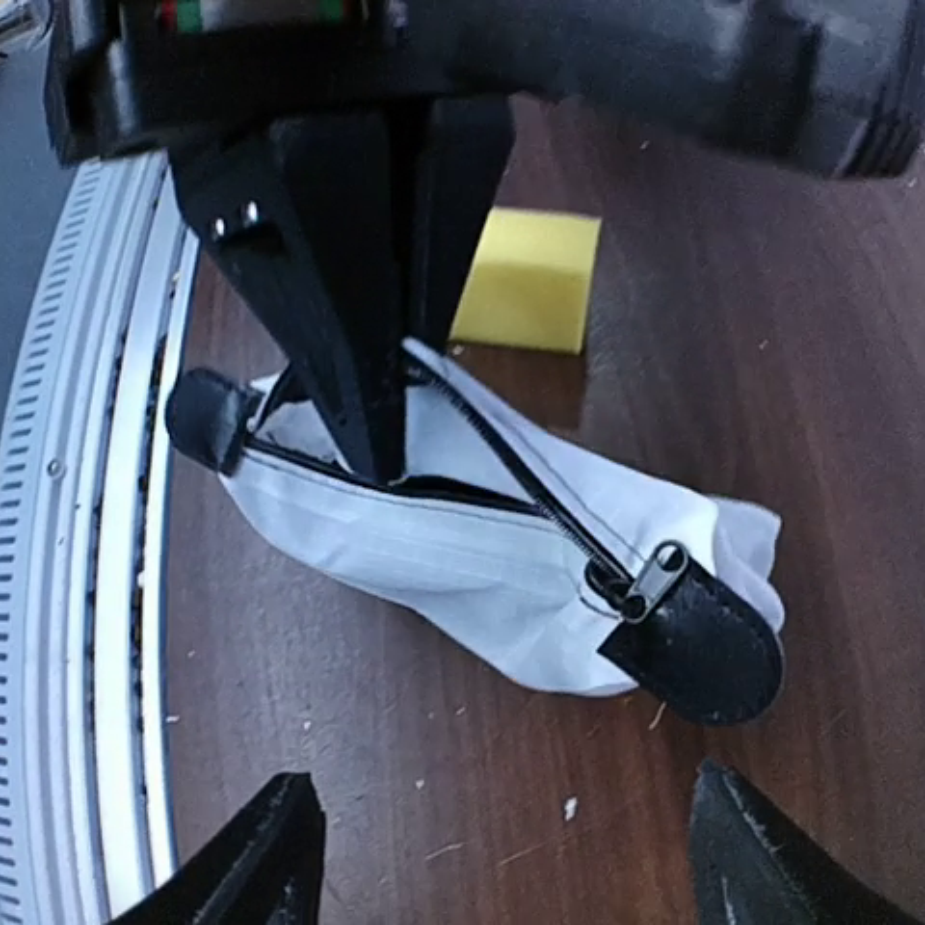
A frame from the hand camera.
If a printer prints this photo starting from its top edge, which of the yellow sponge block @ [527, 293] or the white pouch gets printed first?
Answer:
The yellow sponge block
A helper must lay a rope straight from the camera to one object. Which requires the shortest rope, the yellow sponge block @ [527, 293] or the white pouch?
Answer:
The white pouch
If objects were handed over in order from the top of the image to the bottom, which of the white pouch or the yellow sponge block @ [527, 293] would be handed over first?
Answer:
The yellow sponge block
